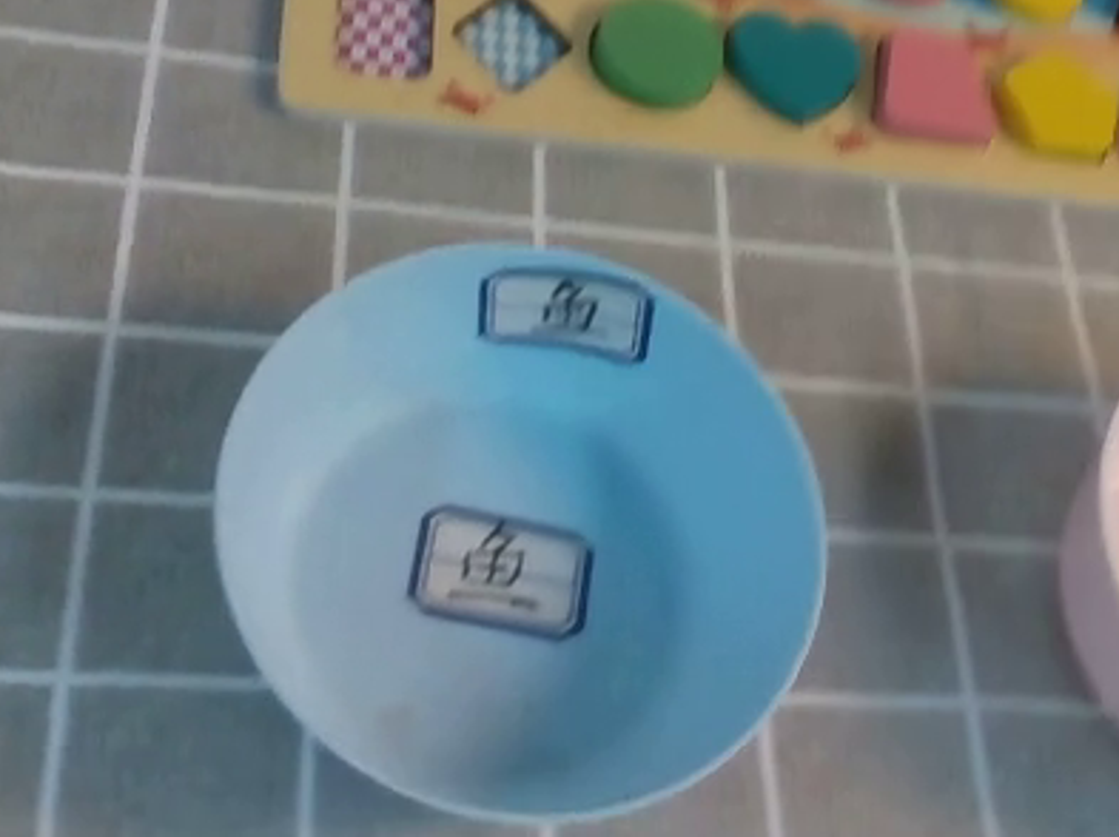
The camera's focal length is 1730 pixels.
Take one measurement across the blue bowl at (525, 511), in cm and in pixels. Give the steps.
Physical size ≈ 12.4 cm
Edge pixels: (217, 533), (821, 533)
Apparent size = 821 - 217 = 604 px
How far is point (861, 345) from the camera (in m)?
0.450
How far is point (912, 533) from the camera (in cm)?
42.0
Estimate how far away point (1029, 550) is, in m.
0.426
